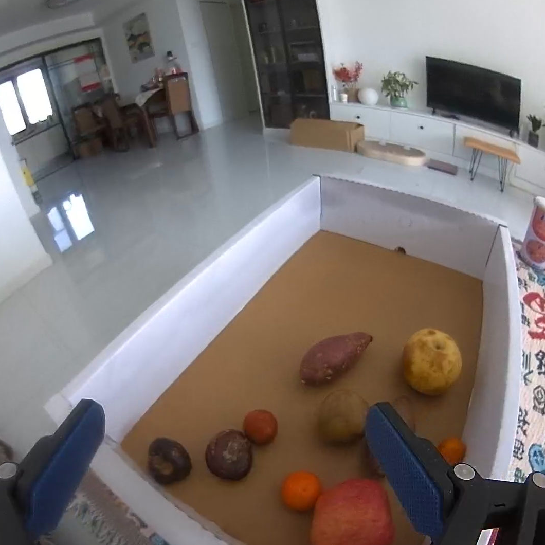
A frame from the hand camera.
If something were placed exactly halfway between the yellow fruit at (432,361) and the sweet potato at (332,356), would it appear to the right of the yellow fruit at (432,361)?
No.
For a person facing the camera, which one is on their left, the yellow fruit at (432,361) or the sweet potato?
The yellow fruit.
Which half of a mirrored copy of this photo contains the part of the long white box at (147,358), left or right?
Right.
